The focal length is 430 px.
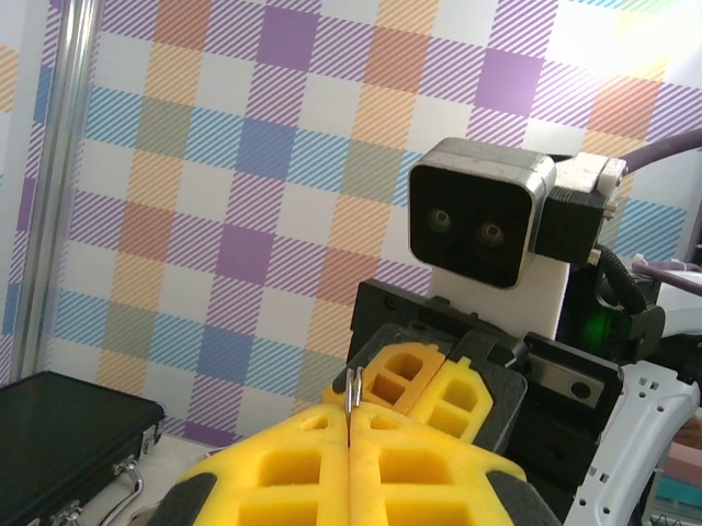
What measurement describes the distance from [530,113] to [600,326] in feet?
1.71

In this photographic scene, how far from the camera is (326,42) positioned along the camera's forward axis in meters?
0.68

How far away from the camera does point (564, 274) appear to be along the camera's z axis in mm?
146

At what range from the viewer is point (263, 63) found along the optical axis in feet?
2.26

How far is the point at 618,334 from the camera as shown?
0.24 meters

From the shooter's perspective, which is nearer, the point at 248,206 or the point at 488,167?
the point at 488,167

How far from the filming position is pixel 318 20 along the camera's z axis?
2.213 feet

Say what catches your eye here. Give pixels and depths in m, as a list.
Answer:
- black case (67, 437): 0.499 m

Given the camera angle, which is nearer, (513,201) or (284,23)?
(513,201)

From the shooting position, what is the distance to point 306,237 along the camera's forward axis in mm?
708

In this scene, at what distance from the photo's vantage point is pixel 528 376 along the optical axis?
15.8 centimetres

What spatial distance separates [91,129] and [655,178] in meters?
0.91

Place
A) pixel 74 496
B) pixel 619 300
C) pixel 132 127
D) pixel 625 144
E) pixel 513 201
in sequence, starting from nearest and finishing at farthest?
pixel 513 201 < pixel 619 300 < pixel 74 496 < pixel 625 144 < pixel 132 127

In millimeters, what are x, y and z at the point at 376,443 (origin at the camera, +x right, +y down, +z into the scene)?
(5, 30, 72)

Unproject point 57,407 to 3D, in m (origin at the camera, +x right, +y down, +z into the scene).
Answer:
(-0.376, 0.187, 0.558)

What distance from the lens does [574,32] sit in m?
0.65

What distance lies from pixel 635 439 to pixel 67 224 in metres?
0.85

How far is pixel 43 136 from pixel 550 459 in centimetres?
82.6
